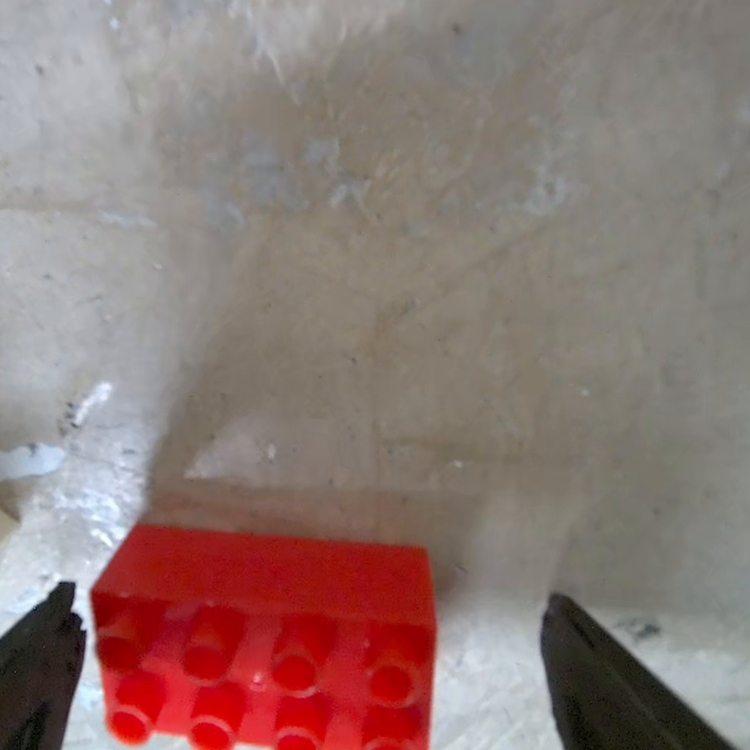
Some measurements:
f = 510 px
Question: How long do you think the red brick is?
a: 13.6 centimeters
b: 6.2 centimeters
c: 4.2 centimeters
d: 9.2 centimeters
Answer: b: 6.2 centimeters

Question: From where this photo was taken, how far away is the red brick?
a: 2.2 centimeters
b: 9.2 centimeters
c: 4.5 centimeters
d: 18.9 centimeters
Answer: b: 9.2 centimeters

